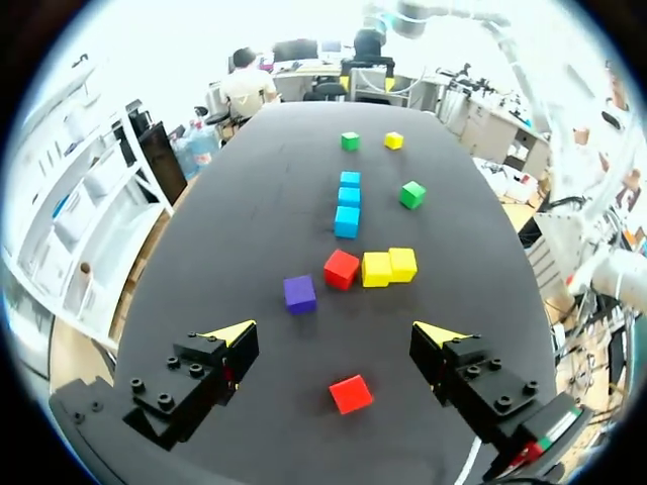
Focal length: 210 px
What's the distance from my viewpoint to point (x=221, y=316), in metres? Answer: 0.223 m
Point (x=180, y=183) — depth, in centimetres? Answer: 150.7 cm
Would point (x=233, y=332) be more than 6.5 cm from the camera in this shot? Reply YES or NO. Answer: YES
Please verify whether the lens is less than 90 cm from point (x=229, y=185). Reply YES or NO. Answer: YES
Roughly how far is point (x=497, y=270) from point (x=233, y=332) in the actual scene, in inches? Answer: 14.0 in
